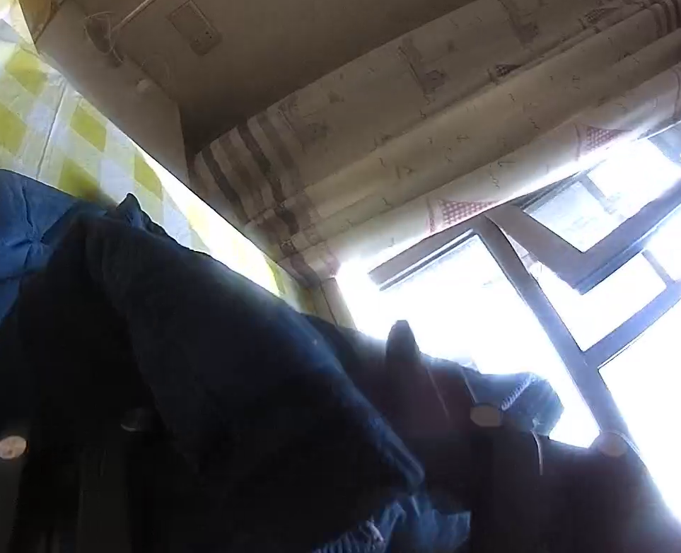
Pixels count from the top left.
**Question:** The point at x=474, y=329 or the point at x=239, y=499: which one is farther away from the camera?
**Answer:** point at x=474, y=329

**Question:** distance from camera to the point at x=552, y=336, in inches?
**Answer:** 43.7

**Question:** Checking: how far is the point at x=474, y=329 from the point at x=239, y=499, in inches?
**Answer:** 48.8

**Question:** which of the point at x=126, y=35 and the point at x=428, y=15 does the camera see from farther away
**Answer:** point at x=428, y=15

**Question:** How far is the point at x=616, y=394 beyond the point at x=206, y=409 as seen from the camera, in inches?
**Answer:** 35.6

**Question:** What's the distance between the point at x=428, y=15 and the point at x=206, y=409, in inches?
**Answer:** 59.9

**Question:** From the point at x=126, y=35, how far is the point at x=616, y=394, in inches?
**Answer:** 66.0

